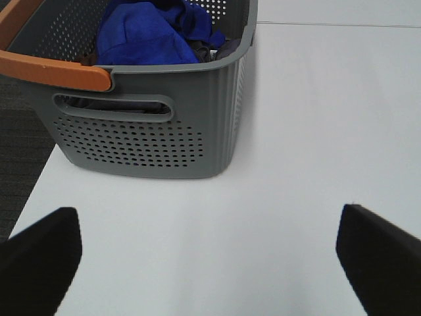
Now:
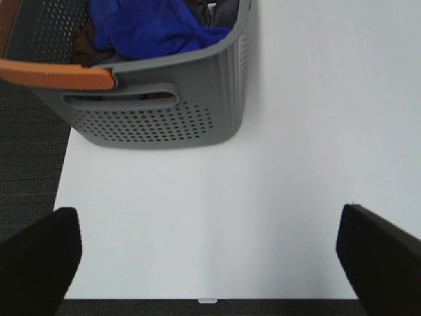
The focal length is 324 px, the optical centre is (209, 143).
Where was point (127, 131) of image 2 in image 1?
[113, 149]
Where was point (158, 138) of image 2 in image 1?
[144, 162]
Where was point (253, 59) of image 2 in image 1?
[247, 106]
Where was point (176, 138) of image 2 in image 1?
[163, 165]
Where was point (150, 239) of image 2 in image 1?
[117, 273]
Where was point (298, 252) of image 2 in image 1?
[281, 303]
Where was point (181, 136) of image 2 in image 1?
[168, 163]
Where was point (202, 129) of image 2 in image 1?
[192, 157]
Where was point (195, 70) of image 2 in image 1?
[193, 84]
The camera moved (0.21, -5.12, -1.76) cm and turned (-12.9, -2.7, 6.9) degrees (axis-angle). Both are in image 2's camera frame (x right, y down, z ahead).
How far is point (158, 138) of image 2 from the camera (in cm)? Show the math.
Match in image 1: (144, 162)
Lens distortion: small
With the camera's turn undone = (144, 162) rotated by (12.9, 2.7, -6.9) degrees = (158, 96)
Disparity in y = 96 - 138 = -42 px
Pixels from centre = 96 - 143 = -47 px
Depth = (focal length * move down - pixels from centre * move ahead) / disparity = (324 * (-5.12) - (-47) * (-1.76)) / (-42) = (-1658.88 - 82.72) / (-42) = -1741.6 / (-42) = 41.5 cm
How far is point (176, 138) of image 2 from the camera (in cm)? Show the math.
Match in image 1: (163, 165)
Lens distortion: small
With the camera's turn undone = (163, 165) rotated by (12.9, 2.7, -6.9) degrees = (177, 96)
Disparity in y = 96 - 138 = -42 px
Pixels from centre = 96 - 143 = -47 px
Depth = (focal length * move down - pixels from centre * move ahead) / disparity = (324 * (-5.12) - (-47) * (-1.76)) / (-42) = (-1658.88 - 82.72) / (-42) = -1741.6 / (-42) = 41.5 cm
